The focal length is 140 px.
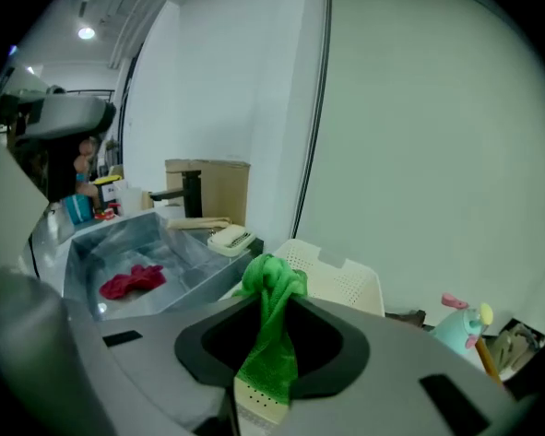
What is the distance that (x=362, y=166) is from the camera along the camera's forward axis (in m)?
0.414

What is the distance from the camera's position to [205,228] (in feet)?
1.327

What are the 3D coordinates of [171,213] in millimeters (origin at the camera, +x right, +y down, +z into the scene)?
(-400, -21, 481)

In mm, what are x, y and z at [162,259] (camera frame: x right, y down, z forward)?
(-398, 146, 416)

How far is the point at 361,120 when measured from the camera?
1.224ft

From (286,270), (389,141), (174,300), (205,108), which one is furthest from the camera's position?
(205,108)

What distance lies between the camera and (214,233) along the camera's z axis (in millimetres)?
383

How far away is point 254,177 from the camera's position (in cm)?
38.6

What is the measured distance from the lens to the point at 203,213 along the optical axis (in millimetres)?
524

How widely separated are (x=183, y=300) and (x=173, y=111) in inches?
34.96

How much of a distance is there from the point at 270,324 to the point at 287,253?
302mm

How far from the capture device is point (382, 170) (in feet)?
1.266

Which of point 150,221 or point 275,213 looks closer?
point 275,213

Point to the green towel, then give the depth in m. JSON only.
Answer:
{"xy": [274, 294], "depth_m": 0.097}

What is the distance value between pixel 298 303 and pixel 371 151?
0.526m

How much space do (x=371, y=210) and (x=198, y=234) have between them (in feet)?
1.892

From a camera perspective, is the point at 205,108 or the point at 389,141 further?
the point at 205,108

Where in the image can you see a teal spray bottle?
(460, 329)

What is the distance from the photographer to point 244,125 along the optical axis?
0.391 m
